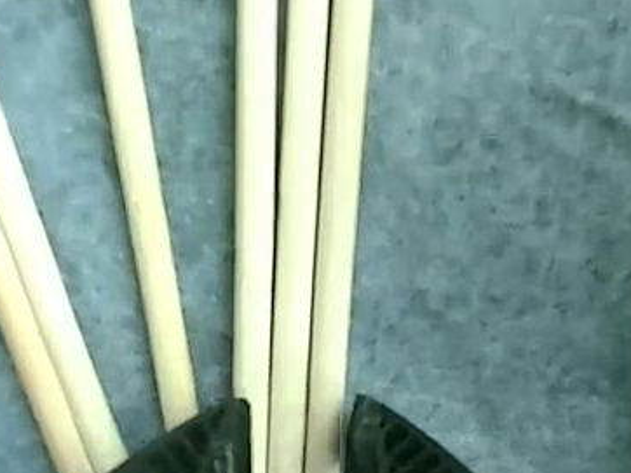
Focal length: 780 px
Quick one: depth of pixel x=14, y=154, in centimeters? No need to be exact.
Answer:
Looks like 12cm.
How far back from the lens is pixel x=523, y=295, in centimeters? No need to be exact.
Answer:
Around 12cm.
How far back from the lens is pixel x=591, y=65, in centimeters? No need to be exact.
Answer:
I'd estimate 12cm.
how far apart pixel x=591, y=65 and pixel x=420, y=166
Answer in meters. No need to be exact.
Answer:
Around 0.03m, point to point.
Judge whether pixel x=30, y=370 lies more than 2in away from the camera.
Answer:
yes
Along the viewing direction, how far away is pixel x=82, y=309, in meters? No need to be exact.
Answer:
About 0.12m.
